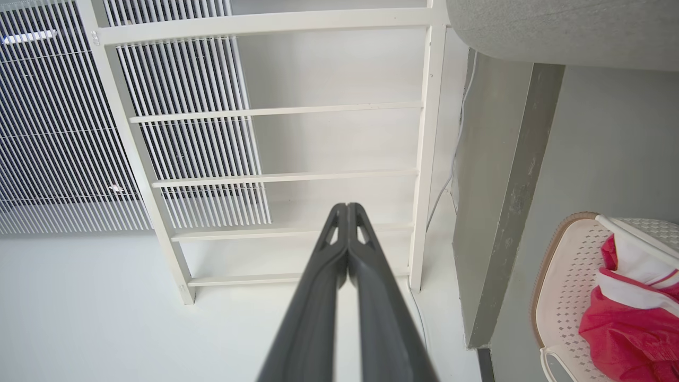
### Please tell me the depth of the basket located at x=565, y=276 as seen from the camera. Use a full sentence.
Measured from the camera, the basket located at x=565, y=276 is 44.9 cm away.

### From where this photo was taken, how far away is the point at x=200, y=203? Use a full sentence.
In this image, the depth of the point at x=200, y=203 is roughly 89.0 cm.

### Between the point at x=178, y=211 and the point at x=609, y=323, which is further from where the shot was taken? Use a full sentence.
Of the point at x=609, y=323 and the point at x=178, y=211, the one farther from the camera is the point at x=178, y=211.

